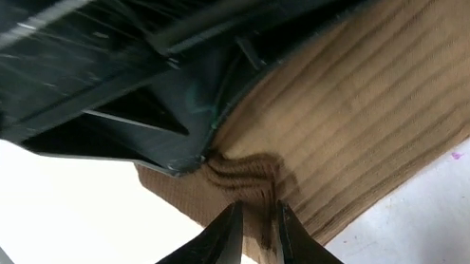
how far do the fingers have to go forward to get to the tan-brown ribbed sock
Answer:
2.7 cm
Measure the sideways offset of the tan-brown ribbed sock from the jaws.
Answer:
right: 6.8 cm
